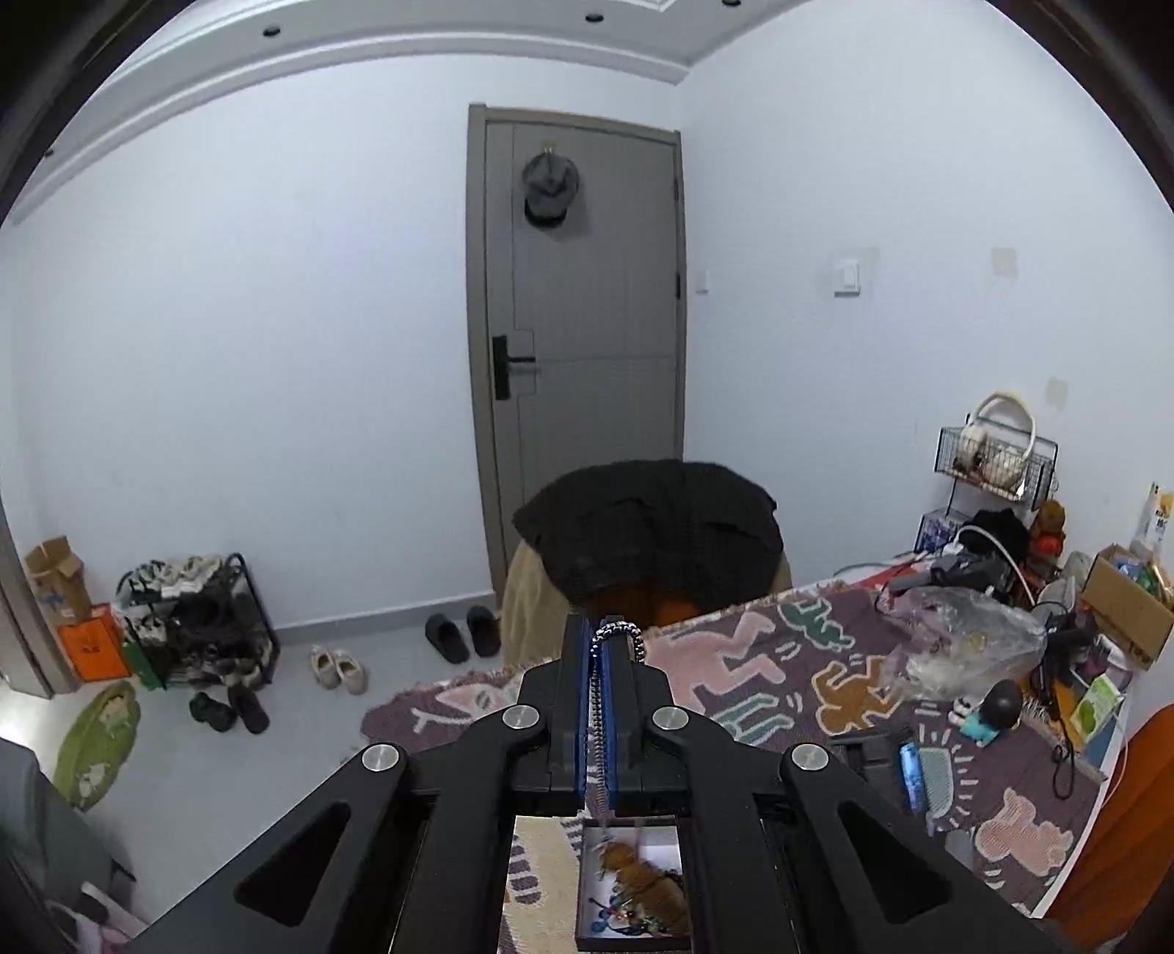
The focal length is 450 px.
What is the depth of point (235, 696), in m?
1.154
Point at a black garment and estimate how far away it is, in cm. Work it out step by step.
Pixel: (695, 531)
Endpoints: (514, 523), (782, 542)
Size in the image = √((782 - 514)² + (542 - 523)²) = 269 px
True size ≈ 48.5 cm
Distance from the camera = focal length × true size / size in the image = 450 × 48.5 / 269 = 81.1 cm
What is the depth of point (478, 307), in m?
1.429
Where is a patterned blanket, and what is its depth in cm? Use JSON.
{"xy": [789, 667], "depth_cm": 54.1}
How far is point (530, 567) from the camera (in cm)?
72.2
